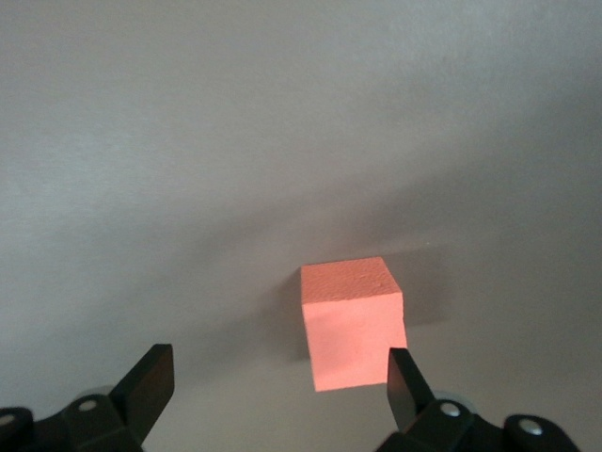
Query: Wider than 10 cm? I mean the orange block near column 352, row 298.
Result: no
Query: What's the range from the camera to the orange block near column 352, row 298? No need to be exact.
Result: Maybe 21 cm.
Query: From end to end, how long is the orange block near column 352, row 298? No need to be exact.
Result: Looks like 8 cm.
